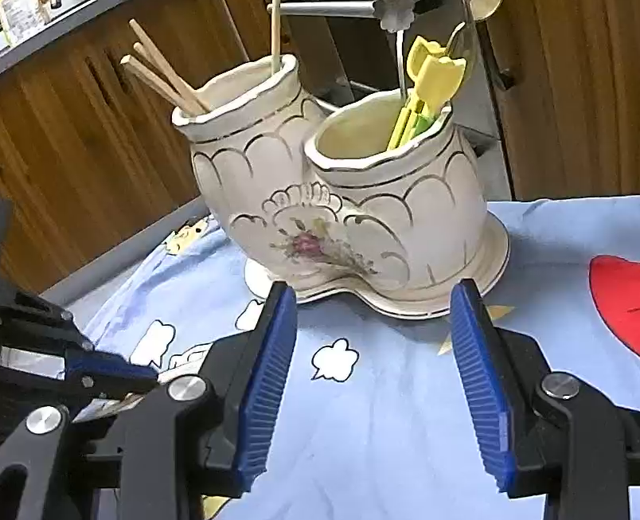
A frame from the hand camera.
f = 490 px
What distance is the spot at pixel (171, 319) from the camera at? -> roughly 15 inches
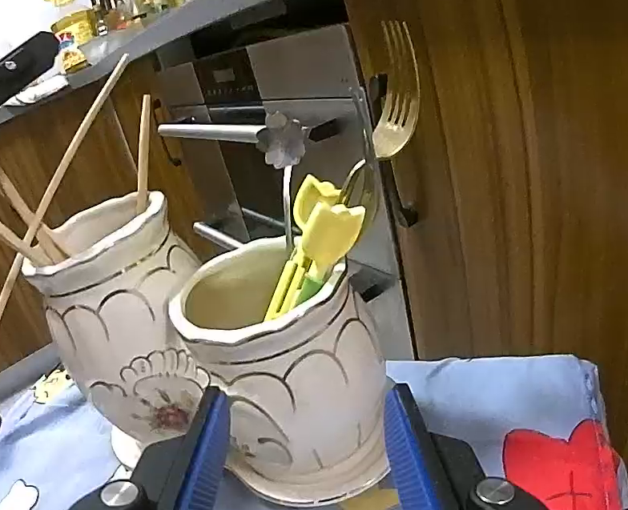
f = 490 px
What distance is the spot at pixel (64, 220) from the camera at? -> roughly 50 inches
